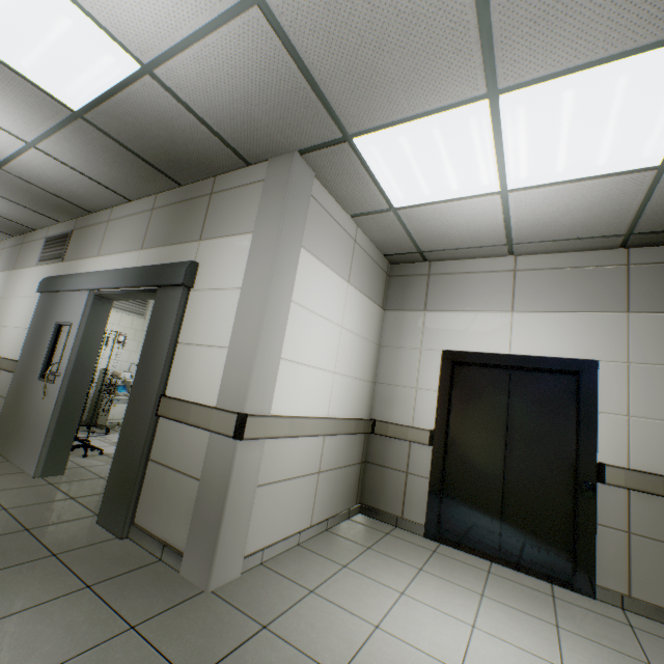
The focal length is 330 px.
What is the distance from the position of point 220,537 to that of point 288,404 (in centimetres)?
106

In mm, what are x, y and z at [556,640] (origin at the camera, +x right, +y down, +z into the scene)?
(1518, 2086, 2244)

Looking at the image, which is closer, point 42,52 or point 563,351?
point 42,52

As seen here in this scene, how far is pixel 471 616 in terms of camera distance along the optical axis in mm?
2359

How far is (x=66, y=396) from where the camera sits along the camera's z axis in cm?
380

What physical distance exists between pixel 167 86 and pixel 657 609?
18.1ft

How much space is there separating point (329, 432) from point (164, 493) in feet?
4.97

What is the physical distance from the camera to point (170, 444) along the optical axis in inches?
107

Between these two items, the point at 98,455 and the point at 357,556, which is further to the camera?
the point at 98,455

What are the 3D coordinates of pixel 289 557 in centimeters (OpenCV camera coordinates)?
(-35, 189, 277)

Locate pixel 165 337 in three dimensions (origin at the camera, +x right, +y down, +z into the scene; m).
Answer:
(-1.49, 0.05, 2.96)

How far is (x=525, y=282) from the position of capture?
149 inches

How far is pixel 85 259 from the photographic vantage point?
4387 mm

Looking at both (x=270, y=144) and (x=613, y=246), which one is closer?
(x=270, y=144)

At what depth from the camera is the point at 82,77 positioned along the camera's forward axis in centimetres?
236

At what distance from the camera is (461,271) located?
4184 mm

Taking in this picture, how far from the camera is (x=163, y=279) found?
3.11m

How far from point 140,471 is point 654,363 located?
4.66 m

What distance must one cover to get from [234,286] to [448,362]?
2618 millimetres

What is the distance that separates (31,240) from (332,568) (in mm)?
6891

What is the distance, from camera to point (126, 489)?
274cm

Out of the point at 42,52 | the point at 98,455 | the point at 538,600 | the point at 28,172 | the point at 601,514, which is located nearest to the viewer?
the point at 42,52

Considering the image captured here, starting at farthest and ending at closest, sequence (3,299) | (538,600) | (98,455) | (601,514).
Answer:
(3,299), (98,455), (601,514), (538,600)
